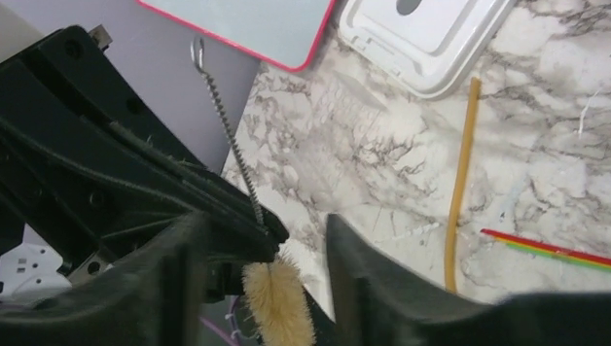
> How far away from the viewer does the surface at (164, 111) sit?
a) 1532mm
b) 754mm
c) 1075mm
b
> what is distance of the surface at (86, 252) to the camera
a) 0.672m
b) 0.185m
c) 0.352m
b
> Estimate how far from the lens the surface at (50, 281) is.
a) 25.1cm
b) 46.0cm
b
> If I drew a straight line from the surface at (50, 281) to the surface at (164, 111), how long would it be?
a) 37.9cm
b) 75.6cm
a
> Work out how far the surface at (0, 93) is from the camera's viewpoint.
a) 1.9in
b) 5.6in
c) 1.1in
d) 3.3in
b
